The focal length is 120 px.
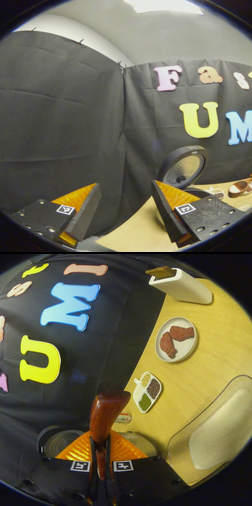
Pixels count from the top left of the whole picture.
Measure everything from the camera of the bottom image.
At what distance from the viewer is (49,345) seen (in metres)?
0.505

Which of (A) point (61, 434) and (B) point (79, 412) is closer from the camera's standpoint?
(A) point (61, 434)

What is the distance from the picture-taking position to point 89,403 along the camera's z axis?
0.743 m

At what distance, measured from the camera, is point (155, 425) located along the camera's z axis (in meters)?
0.399

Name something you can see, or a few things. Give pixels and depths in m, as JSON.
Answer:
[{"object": "brown wooden spoon", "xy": [105, 415], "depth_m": 0.085}]

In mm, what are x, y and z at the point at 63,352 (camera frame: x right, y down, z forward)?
(-355, -186, 562)

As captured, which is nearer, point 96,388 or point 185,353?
point 185,353

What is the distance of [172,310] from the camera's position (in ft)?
1.348

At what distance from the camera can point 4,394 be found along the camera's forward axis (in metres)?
0.534

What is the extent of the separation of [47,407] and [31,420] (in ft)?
1.035

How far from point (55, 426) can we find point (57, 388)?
0.456 metres

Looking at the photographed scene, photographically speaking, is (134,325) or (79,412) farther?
(79,412)

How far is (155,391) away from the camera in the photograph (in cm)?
44.3

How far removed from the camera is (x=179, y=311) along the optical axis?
0.370m

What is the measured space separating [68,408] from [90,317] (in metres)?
0.708

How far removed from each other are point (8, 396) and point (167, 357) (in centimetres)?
118.7

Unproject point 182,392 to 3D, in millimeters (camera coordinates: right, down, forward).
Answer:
(190, 43, 337)

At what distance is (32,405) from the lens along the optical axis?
639 mm
